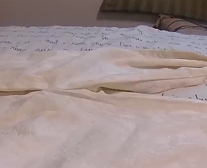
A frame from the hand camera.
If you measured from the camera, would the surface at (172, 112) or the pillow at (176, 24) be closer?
the surface at (172, 112)
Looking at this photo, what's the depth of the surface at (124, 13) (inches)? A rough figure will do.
62 inches
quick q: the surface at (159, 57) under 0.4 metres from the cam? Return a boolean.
false
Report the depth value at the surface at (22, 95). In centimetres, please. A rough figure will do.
31 centimetres
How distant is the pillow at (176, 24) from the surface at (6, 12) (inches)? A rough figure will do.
44 inches
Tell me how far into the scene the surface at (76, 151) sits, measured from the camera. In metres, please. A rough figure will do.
0.23 metres
